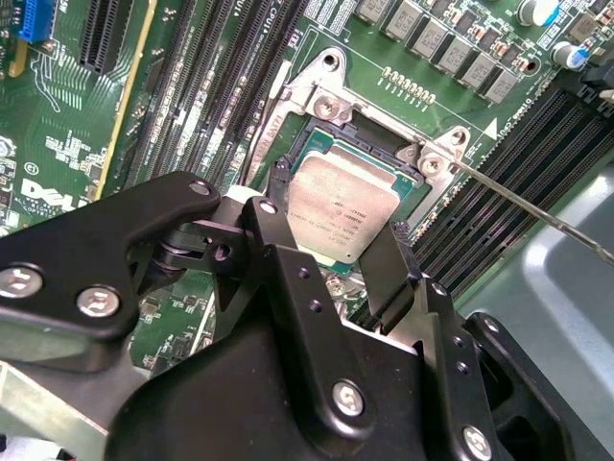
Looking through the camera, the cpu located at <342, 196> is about 146 millimetres away.
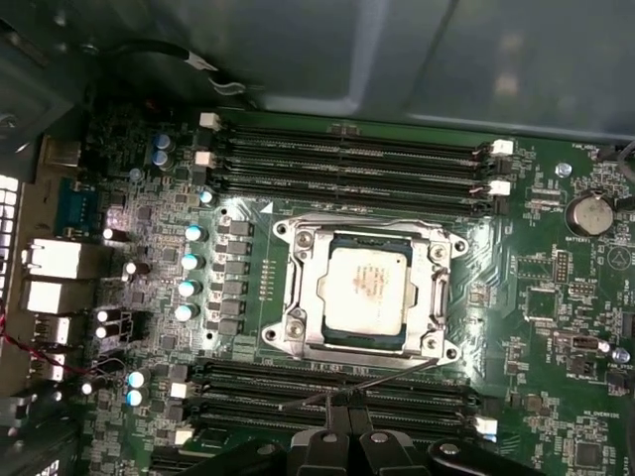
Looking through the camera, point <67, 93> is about 161 millimetres away.
